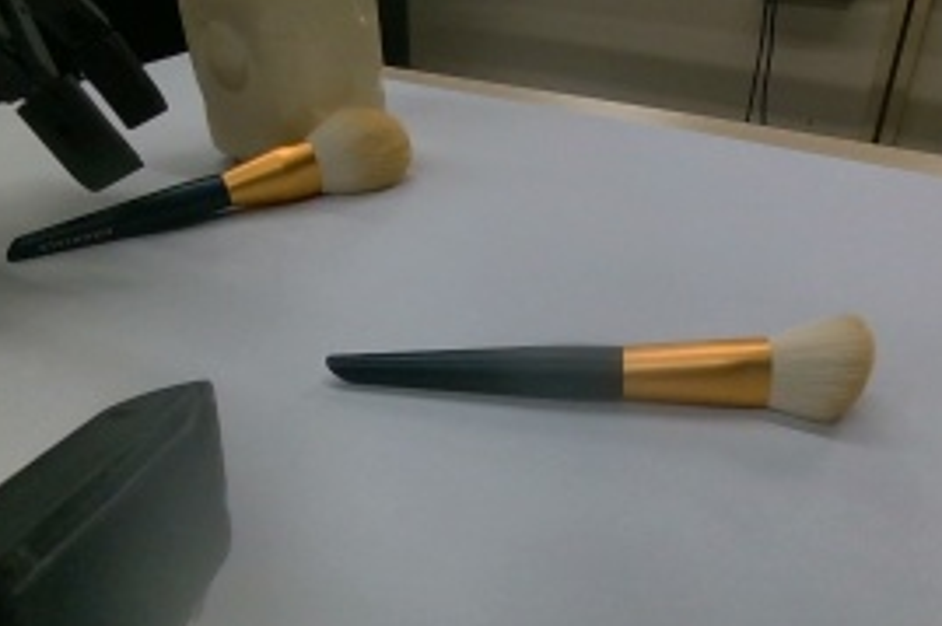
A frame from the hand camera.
Width-wise, the gold ferrule near [712, 372] comes in at two centimetres.
The distance of the copper ferrule near [271, 180] from the gold ferrule near [712, 372] is about twenty-four centimetres.
Looking at the copper ferrule near [271, 180] and the gold ferrule near [712, 372], the one further back is the copper ferrule.
The direct distance between the makeup brush near [351, 159] and the cup near [281, 22] works out to seven centimetres.
Taking its longest dimension, the gold ferrule near [712, 372] measures about five centimetres.
